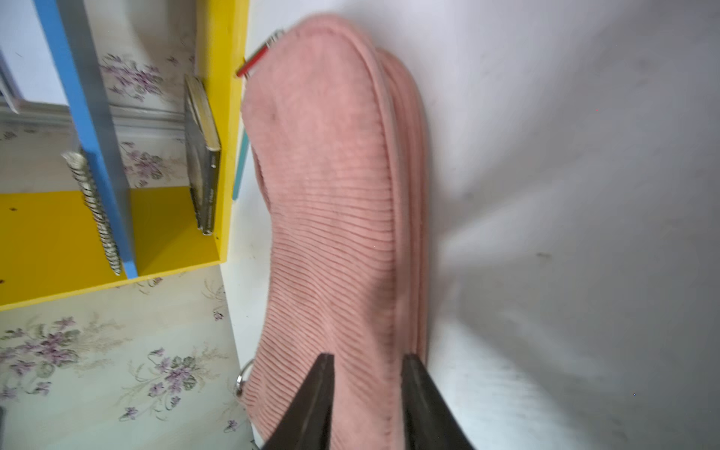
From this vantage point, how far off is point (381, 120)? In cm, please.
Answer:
Depth: 9.2cm.
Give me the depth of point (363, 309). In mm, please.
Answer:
Close to 114mm.
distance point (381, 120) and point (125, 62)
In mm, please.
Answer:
About 687mm apart.
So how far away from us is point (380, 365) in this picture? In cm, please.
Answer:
10.9cm.
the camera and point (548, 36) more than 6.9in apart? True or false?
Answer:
False
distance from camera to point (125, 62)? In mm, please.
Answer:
Looks like 503mm.
